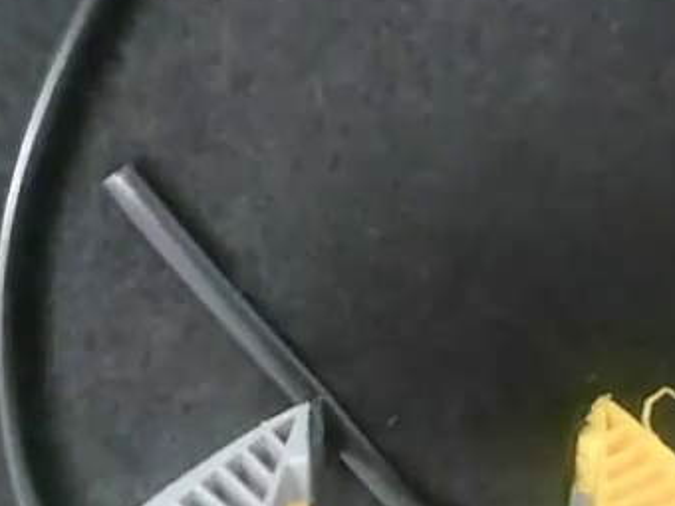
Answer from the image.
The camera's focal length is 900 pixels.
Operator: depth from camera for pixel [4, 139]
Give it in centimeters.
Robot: 10.9cm.
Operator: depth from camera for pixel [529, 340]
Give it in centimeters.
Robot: 11.2cm.
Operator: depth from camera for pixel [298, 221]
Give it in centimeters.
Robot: 10.9cm.
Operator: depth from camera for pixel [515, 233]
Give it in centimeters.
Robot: 10.8cm.
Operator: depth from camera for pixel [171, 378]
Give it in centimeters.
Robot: 11.8cm.
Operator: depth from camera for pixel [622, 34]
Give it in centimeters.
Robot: 9.9cm.
